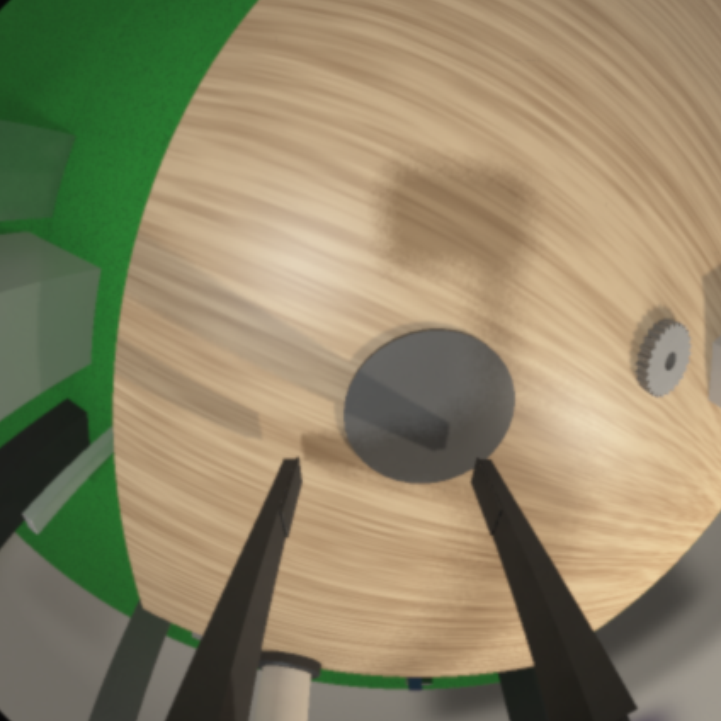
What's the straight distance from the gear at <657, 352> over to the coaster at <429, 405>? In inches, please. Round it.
6 inches.

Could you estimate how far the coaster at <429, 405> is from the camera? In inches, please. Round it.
6 inches.

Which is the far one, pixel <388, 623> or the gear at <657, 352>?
Pixel <388, 623>.

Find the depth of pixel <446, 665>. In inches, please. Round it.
12 inches.

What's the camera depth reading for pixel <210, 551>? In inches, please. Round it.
8 inches.

